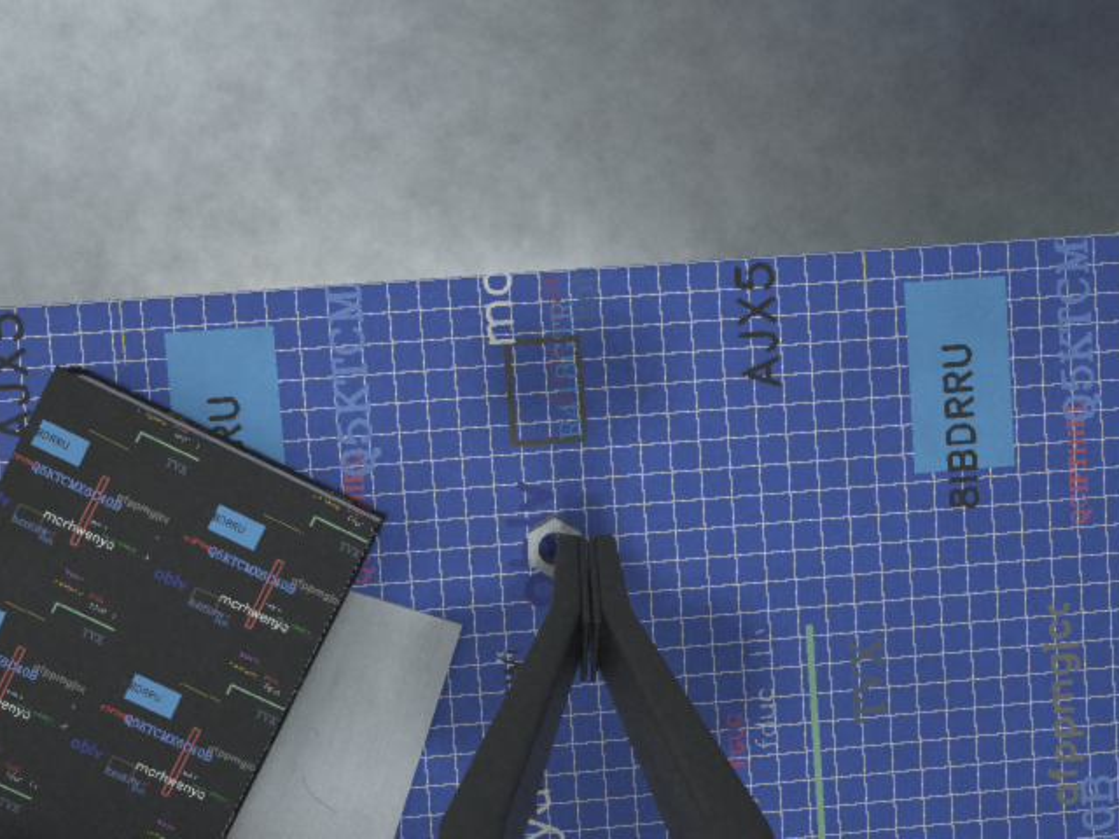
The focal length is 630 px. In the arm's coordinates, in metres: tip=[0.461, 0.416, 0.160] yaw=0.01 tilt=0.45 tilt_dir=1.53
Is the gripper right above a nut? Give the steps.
Nut: at (537, 535)
Spot straight below the gripper: (573, 521)
Offset right in the image ≈ -0.013 m
Offset up in the image ≈ -0.003 m
Image right, in the arm's axes = (cos(yaw), sin(yaw)) = (cos(0.01), sin(0.01)) = (1.000, 0.010)
Image up, in the arm's axes = (-sin(yaw), cos(yaw)) = (-0.010, 1.000)
Move = offset right × image right + offset up × image up = -0.013 × (1.000, 0.010) + (-0.003) × (-0.010, 1.000) = (-0.013, -0.003) m
Goal = tip + move = (0.461, 0.416) + (-0.013, -0.003) = (0.448, 0.413) m
Distance to move = √((-0.013)² + (-0.003)²) = 0.013 m
Lined up (within 0.02 m)? 0.013 < 0.02, so yes
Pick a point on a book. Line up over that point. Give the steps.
Book: at (112, 635)
Spot straight below the gripper: (573, 521)
Offset right in the image ≈ -0.159 m
Offset up in the image ≈ -0.037 m
Image right, in the arm's axes = (cos(yaw), sin(yaw)) = (cos(0.01), sin(0.01)) = (1.000, 0.010)
Image up, in the arm's axes = (-sin(yaw), cos(yaw)) = (-0.010, 1.000)
Move = offset right × image right + offset up × image up = -0.159 × (1.000, 0.010) + (-0.037) × (-0.010, 1.000) = (-0.159, -0.039) m
Goal = tip + move = (0.461, 0.416) + (-0.159, -0.039) = (0.302, 0.377) m
Distance to move = √((-0.159)² + (-0.039)²) = 0.164 m
Already lined up (within 0.02 m)? 0.164 ≥ 0.02, so no
